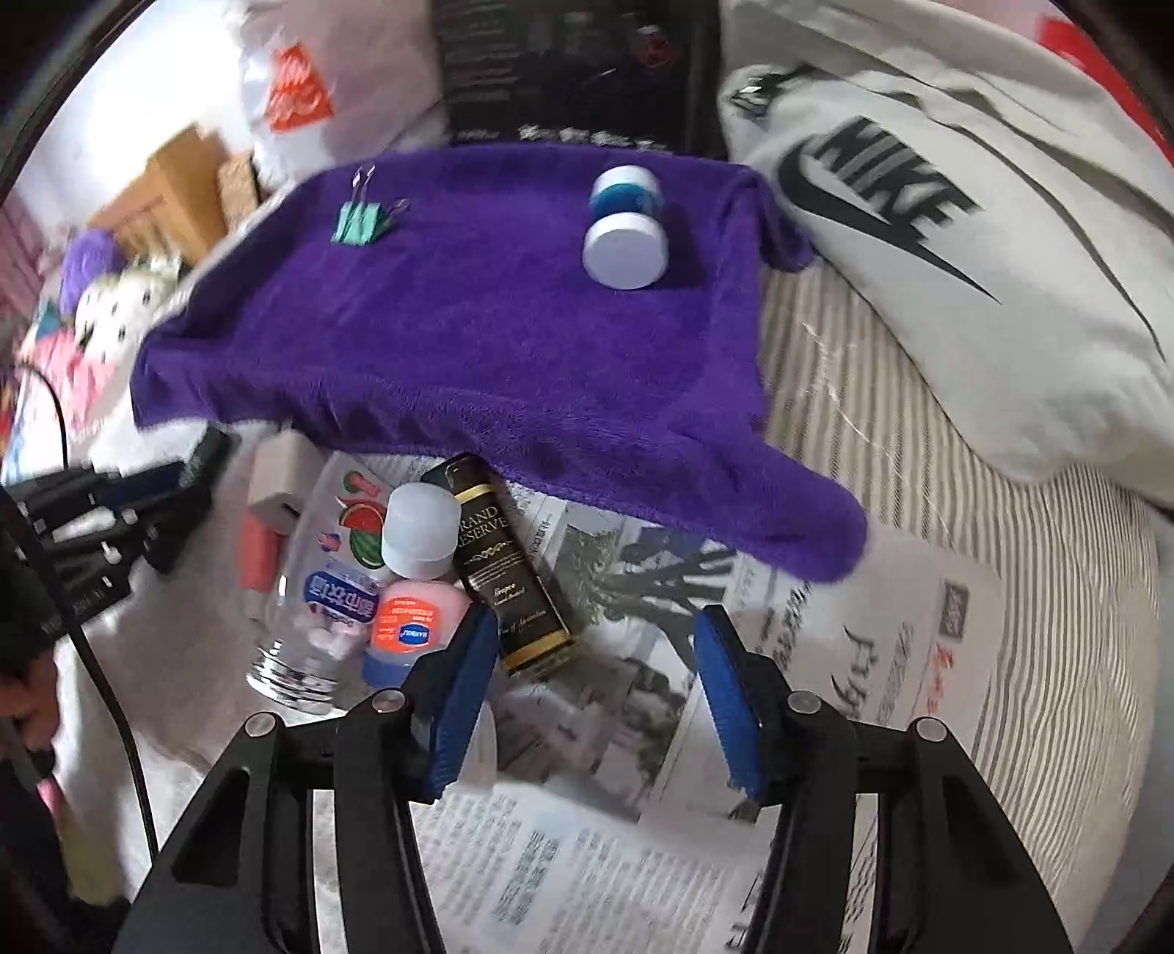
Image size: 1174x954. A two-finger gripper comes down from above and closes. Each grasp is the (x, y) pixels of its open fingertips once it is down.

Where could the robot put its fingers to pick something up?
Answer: [[573, 236], [685, 232]]

